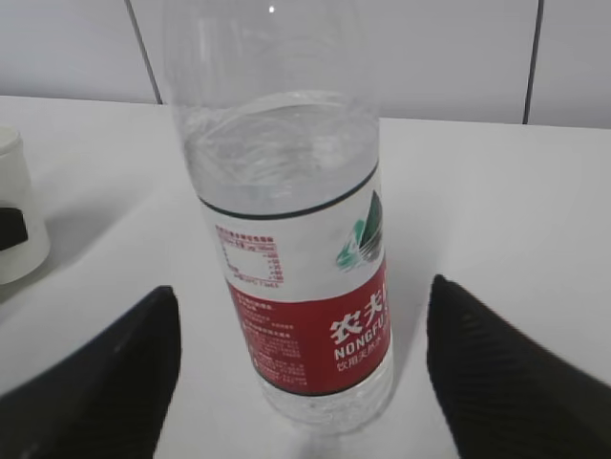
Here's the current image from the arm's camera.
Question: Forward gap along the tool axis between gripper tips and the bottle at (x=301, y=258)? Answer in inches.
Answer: Approx. 1.0in.

